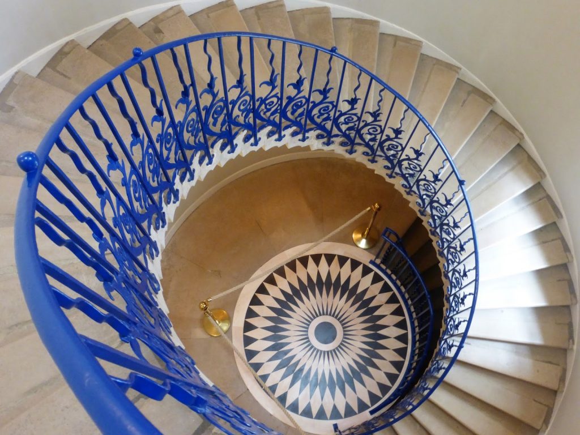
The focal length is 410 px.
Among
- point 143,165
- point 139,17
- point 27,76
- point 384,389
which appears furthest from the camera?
point 384,389

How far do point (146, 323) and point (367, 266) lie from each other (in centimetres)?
473

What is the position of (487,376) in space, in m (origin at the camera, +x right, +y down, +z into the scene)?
(2.41, 1.95, 4.95)

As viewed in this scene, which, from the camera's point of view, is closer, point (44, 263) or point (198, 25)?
point (44, 263)

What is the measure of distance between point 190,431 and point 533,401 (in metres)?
4.32

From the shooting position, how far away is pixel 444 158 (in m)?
4.81

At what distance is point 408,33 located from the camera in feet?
18.0

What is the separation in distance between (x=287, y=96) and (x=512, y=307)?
364 cm

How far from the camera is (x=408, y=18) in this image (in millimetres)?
5340

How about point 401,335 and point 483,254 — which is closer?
point 483,254

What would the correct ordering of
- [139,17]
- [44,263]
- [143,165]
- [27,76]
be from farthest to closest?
[139,17] → [27,76] → [143,165] → [44,263]

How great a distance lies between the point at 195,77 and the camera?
13.7 feet

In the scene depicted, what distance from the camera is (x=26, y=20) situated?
372 cm

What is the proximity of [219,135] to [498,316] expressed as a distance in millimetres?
3925

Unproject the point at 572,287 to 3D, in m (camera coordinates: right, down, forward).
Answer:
(3.44, 0.85, 4.94)

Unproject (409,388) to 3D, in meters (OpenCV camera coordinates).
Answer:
(1.71, 2.45, 5.80)

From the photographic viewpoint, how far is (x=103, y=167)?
330 centimetres

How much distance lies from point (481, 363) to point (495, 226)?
1.65m

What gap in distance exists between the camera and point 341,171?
7.04m

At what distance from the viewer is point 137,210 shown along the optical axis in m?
3.27

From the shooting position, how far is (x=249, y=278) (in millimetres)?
6184

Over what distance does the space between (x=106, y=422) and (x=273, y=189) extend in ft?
19.0

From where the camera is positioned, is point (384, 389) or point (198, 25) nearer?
point (198, 25)
